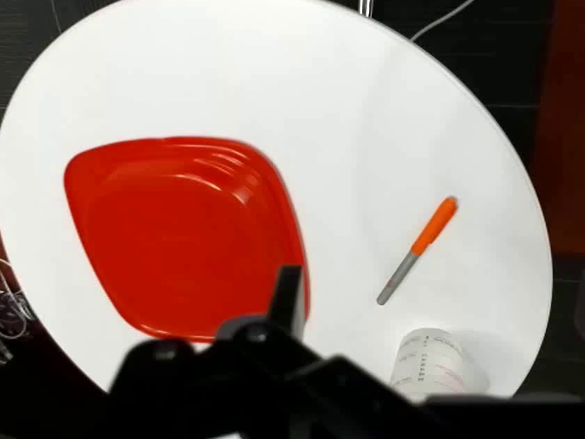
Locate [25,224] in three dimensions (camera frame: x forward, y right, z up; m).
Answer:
(0.631, -0.309, -0.006)

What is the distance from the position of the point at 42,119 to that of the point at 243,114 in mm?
216

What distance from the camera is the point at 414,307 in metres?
0.529

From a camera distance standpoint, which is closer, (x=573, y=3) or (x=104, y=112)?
(x=104, y=112)

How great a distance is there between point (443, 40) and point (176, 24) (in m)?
0.803

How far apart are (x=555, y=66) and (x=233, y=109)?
0.875 meters

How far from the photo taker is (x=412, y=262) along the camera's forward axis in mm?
499

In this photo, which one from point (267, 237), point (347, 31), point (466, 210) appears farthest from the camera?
point (267, 237)

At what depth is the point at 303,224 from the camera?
51.5 centimetres

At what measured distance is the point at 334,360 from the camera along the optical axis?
0.098 m

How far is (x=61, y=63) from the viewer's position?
50.4 centimetres

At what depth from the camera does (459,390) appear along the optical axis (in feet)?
1.500

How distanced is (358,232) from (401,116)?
0.410ft

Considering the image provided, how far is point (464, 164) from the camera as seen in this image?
1.445ft

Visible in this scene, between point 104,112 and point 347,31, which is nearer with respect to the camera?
point 347,31

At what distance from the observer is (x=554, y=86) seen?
107.1cm

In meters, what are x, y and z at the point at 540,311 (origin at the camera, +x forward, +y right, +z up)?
(0.499, 0.253, -0.094)

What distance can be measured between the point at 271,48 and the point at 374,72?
0.090 metres

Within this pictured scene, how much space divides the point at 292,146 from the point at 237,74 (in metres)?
0.079

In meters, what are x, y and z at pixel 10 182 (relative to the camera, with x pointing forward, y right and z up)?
(0.607, -0.312, 0.041)

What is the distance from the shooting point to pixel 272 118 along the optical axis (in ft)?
1.537

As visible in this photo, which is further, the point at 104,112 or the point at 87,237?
the point at 87,237

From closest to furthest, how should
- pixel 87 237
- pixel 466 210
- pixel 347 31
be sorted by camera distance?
pixel 347 31 < pixel 466 210 < pixel 87 237
